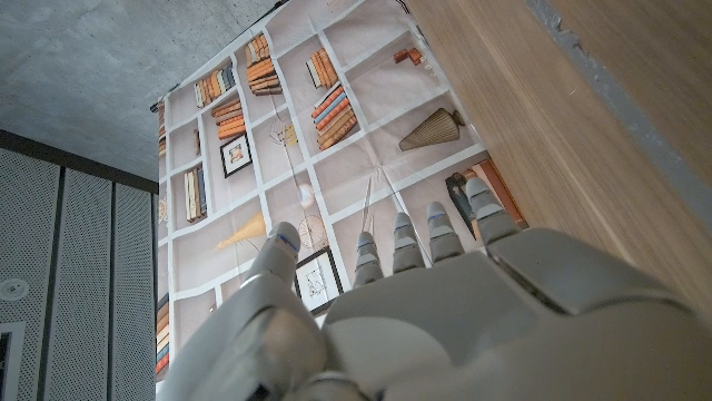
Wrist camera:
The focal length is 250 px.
Where along the depth axis is the spot at pixel column 308, row 306, counting from the camera? I need it in inches. Return JSON. Answer: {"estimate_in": 19.3}
Please report the distance between the lens and the spot at pixel column 136, row 129. I need it in inches. Return JSON. Answer: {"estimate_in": 46.5}
How far away does the spot at pixel column 487, row 40 sit from the point where this was shot? I need it in inches. Return JSON. Answer: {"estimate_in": 13.4}
Checking: how far is the spot at pixel column 639, row 103 from my camera right now? I need it in inches. Return JSON. Answer: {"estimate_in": 7.3}
dist the spot at pixel column 136, row 129 to the spot at pixel column 639, row 103? I need it in inches. Return JSON. Answer: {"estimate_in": 63.5}
Is the spot at pixel column 253, row 43 nearer than 70in to the camera or not? Return JSON. Answer: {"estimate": true}
